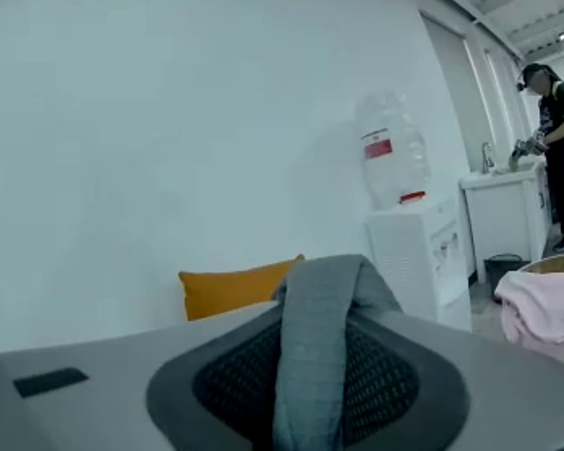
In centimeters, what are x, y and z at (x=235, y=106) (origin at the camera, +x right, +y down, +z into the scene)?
(-17.7, -42.6, 82.3)

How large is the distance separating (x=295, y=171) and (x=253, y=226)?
266mm

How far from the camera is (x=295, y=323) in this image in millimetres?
95

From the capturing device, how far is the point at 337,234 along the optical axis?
993 mm

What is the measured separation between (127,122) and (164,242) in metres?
0.396

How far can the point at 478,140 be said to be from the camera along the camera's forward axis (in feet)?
6.500

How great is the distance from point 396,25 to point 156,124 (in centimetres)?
169.0

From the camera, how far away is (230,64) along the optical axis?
808 mm

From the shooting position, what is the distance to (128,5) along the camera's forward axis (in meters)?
0.635

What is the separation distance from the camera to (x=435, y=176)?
4.279ft

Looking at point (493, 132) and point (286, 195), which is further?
point (493, 132)

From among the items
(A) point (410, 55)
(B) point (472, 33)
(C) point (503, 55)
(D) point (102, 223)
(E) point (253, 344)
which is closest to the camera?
(E) point (253, 344)

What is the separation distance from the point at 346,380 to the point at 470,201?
6.097ft

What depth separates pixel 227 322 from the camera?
0.092 m

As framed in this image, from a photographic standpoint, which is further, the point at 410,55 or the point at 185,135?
the point at 410,55

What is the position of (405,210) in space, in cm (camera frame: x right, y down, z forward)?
(46.3, -4.8, 84.8)

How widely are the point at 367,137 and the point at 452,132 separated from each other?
3.596ft

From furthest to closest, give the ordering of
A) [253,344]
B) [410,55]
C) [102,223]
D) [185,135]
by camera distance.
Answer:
[410,55]
[185,135]
[102,223]
[253,344]

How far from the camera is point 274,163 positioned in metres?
0.885

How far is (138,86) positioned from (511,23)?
16.523 feet

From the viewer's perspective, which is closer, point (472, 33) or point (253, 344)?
point (253, 344)

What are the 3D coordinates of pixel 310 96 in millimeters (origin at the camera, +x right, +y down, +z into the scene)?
(113, -549, 949)

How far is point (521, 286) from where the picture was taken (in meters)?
0.594
